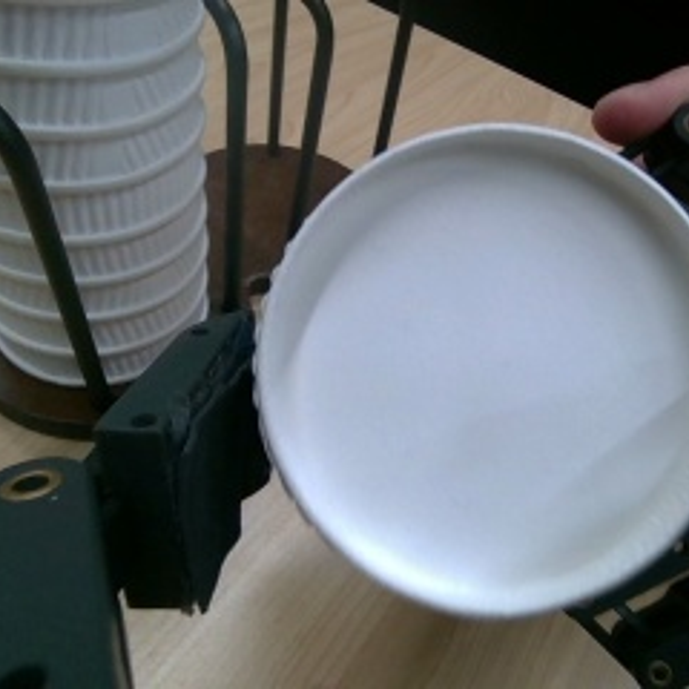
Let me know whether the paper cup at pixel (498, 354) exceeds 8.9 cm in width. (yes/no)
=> no
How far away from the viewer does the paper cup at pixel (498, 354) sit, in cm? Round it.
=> roughly 9 cm
